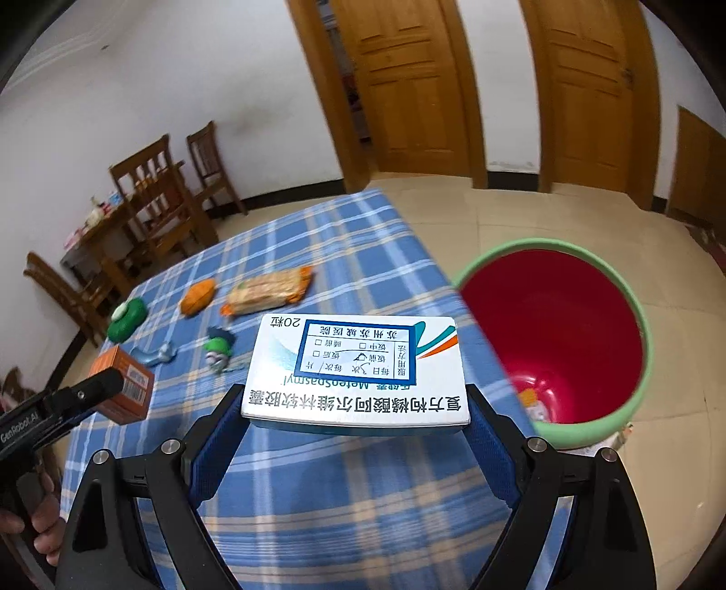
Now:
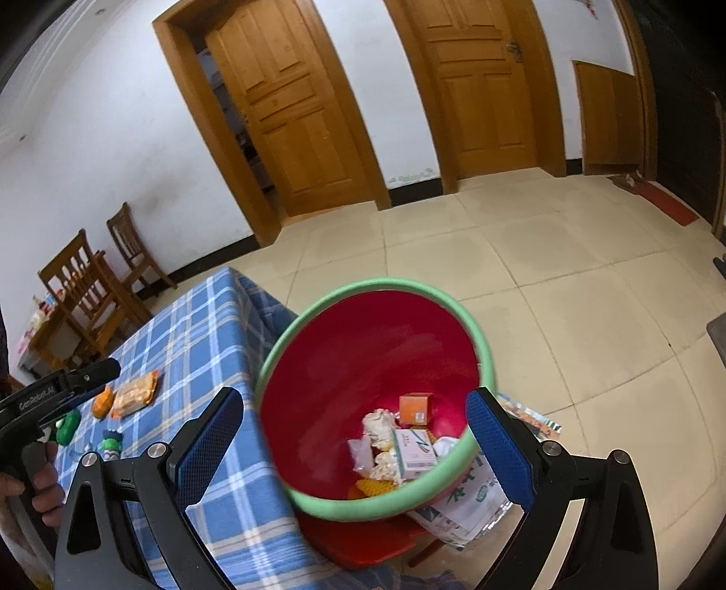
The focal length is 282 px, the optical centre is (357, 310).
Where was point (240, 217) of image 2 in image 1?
[332, 158]
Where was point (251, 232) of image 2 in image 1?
[340, 175]
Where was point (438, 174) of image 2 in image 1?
[537, 170]
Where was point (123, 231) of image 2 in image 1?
[203, 148]
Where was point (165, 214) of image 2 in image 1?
[253, 140]
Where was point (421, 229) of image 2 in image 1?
[514, 218]
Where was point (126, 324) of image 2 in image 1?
[187, 239]
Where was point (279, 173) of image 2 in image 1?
[379, 127]
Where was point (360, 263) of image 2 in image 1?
[451, 232]
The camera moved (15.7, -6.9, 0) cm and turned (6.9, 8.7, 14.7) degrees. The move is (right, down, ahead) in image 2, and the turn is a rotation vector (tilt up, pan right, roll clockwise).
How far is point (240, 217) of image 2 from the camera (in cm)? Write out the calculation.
Match in image 1: (332, 158)
Lens distortion: too large to triangulate
Estimated depth ≈ 180.7 cm
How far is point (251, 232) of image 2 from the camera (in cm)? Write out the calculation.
Match in image 1: (340, 175)
Lens distortion: too large to triangulate
Estimated depth ≈ 188.7 cm
